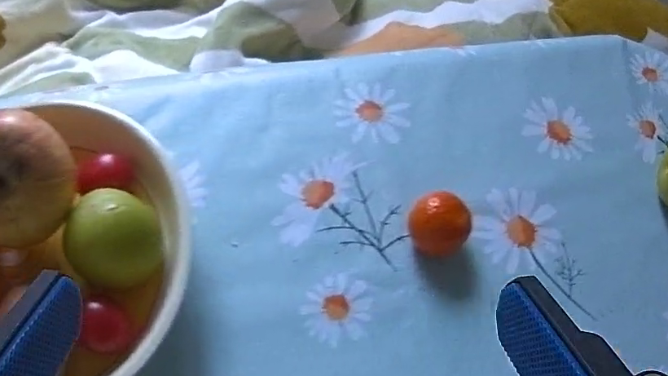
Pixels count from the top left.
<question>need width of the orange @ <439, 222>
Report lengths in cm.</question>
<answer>roughly 3.8cm</answer>
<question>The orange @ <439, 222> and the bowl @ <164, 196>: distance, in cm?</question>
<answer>Roughly 15.5cm.</answer>
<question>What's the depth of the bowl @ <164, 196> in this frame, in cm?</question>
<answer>27.8cm or so.</answer>
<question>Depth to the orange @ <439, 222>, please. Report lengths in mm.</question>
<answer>Looks like 266mm.</answer>
